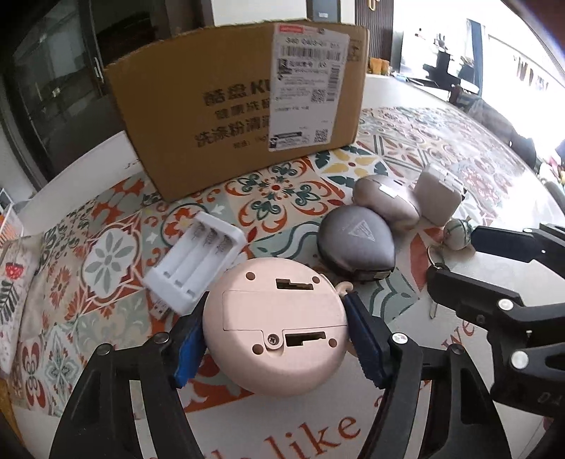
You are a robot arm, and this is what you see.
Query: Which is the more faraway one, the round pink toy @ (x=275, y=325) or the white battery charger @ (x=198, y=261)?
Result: The white battery charger, by depth.
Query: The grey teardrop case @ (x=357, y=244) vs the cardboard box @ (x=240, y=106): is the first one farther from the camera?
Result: No
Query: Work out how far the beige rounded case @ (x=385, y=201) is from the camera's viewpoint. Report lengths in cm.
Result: Close to 14.9 centimetres.
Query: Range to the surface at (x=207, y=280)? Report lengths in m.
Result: Around 0.143 metres.
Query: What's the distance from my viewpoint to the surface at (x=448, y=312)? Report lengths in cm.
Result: About 12.1 centimetres.
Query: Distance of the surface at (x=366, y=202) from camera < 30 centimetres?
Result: Yes
